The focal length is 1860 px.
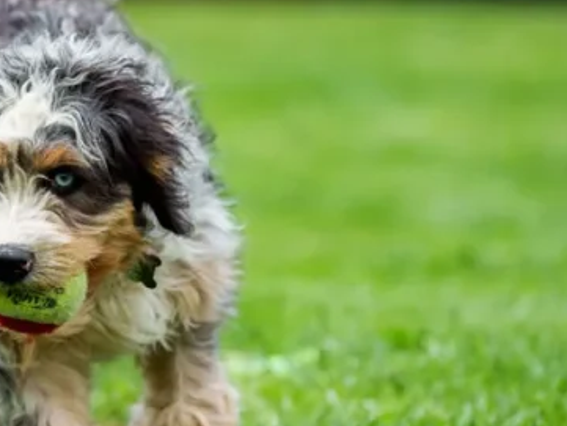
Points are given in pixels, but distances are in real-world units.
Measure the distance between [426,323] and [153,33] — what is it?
1674 cm

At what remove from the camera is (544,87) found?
65.4ft

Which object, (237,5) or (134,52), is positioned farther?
(237,5)

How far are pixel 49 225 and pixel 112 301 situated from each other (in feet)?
1.57

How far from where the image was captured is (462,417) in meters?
5.80

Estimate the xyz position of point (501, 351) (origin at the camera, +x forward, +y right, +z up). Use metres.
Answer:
(7.00, 0.81, -0.51)

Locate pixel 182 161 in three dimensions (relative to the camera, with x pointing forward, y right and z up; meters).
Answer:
(4.74, -0.26, 0.13)

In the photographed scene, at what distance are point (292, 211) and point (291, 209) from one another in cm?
6

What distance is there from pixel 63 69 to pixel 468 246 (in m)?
6.47

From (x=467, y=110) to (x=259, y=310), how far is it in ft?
32.3

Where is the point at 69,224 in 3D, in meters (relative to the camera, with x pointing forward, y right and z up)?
(4.46, -0.51, -0.03)

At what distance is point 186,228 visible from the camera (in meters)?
4.75

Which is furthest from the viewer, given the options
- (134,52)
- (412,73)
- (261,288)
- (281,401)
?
(412,73)

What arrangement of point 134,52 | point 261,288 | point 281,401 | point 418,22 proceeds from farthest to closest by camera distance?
point 418,22 > point 261,288 > point 281,401 > point 134,52

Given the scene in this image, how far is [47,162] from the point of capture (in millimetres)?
4407

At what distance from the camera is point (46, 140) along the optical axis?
173 inches

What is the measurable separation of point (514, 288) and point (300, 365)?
109 inches

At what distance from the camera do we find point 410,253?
10523 mm

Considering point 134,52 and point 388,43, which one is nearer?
point 134,52

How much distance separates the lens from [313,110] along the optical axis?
57.3 ft

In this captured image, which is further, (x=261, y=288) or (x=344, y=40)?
(x=344, y=40)

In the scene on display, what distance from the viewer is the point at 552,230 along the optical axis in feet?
38.8

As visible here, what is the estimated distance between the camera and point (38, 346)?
4.90 meters
